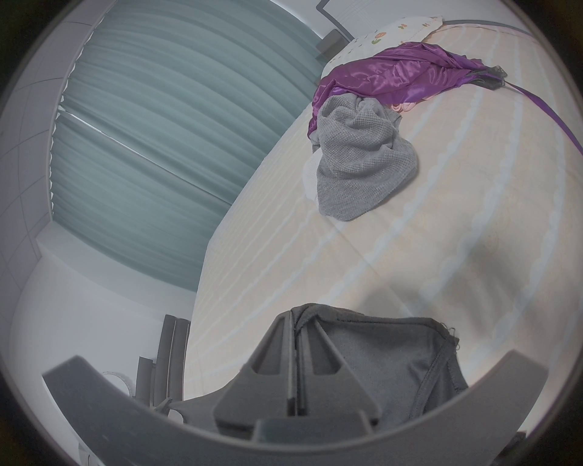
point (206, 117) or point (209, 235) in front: Point (206, 117).
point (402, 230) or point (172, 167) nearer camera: Point (402, 230).
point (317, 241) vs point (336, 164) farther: Point (317, 241).
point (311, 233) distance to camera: 11.4 in.
